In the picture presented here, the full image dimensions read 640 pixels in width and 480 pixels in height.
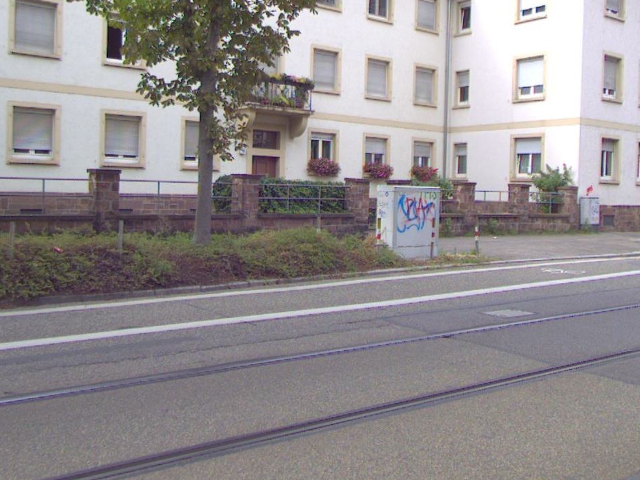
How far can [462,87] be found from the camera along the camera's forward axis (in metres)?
30.1

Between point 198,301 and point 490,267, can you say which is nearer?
point 198,301

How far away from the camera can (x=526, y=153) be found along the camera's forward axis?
2683cm

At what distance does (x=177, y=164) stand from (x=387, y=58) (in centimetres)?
1034

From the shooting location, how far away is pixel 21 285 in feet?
26.9

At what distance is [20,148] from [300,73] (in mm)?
9668

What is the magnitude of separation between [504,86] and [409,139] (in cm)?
421

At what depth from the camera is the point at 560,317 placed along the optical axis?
26.4 feet

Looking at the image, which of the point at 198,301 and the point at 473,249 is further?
the point at 473,249

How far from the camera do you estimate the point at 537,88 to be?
26219 millimetres

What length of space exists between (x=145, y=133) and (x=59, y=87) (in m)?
2.99

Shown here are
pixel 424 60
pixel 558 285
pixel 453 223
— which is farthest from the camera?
pixel 424 60

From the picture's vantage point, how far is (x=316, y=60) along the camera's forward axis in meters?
25.0

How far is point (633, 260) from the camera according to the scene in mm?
15107

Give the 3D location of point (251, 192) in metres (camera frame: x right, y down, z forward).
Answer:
(-1.70, -1.11, 16.27)

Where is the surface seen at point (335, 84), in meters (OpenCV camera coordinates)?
(0.59, -5.71, 25.43)

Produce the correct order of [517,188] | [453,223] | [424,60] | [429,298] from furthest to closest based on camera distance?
[424,60] > [517,188] > [453,223] > [429,298]

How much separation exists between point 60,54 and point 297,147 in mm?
9109

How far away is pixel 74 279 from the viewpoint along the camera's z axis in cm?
875

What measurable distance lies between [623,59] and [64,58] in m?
20.9

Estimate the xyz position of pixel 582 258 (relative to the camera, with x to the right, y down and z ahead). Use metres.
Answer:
(5.66, 0.36, 15.14)

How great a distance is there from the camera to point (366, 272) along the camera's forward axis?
11358mm
